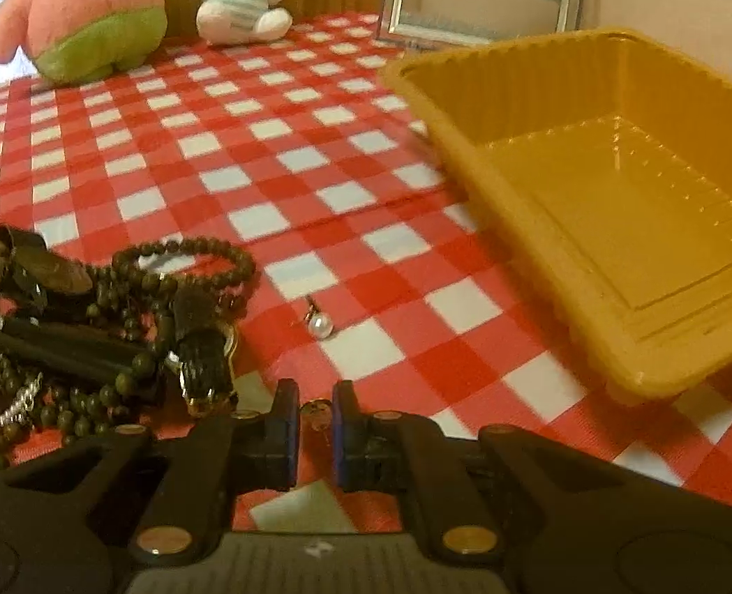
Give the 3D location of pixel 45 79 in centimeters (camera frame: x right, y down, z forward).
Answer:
(-33.6, -22.9, 44.0)

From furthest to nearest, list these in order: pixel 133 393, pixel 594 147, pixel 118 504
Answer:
pixel 594 147 > pixel 133 393 > pixel 118 504

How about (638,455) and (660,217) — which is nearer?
(638,455)

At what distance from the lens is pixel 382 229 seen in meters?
0.28

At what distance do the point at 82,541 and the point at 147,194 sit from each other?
10.96 inches

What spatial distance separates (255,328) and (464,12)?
0.45 meters

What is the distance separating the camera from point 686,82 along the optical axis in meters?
0.28

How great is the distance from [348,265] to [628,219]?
171 mm

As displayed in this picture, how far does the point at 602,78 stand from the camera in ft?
1.11

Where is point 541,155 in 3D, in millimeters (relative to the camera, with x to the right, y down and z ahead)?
(123, -96, 338)

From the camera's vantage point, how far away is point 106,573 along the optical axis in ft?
0.17

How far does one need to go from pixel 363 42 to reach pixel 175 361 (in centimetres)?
51.2

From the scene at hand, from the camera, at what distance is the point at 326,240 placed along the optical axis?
269mm

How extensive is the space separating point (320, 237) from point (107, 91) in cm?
32.9

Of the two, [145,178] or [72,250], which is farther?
[145,178]

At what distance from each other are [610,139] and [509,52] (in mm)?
100

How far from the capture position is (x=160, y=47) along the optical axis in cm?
53.8

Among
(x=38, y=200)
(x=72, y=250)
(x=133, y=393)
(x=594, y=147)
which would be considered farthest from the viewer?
(x=594, y=147)

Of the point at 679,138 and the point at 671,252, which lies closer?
the point at 671,252

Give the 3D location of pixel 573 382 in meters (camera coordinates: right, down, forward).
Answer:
(0.087, 0.036, 0.203)

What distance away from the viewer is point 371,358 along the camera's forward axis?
0.21 m

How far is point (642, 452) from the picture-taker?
17.5 cm

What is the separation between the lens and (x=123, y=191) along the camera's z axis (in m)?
0.30
